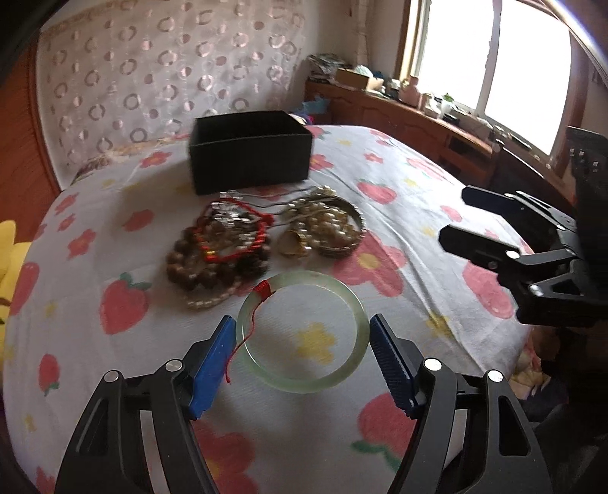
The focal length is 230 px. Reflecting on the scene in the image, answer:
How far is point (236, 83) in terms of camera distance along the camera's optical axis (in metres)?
1.53

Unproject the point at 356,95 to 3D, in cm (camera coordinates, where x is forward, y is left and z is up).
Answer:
(142.9, -40.1, 124.3)

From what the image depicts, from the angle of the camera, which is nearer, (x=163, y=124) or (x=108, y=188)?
(x=108, y=188)

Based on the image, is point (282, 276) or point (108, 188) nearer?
point (282, 276)

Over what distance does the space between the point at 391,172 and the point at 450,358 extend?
0.871 feet

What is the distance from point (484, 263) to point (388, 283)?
78 mm

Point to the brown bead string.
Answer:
(212, 262)

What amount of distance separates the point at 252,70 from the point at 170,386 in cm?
223.6

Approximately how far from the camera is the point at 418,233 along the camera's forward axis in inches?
8.47

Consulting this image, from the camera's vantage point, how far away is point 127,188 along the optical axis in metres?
0.23

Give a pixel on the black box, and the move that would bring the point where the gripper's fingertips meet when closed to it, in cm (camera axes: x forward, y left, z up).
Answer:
(248, 151), offset (7.4, 5.3, 13.8)

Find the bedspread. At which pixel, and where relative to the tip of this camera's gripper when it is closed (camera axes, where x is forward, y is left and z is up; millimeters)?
[380,175], offset (163, -104, 148)

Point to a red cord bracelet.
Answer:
[231,231]

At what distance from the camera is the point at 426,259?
0.19 metres

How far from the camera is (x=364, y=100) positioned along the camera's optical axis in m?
1.39

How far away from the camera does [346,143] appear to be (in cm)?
36.6

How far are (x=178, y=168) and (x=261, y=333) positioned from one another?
0.25 meters

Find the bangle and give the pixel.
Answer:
[301,330]

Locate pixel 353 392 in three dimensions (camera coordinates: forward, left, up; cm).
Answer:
(11.4, -2.8, -7.5)

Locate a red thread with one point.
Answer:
(263, 290)

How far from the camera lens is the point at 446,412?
1.80 inches

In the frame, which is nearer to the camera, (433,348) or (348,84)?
(433,348)

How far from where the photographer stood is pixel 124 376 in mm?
99
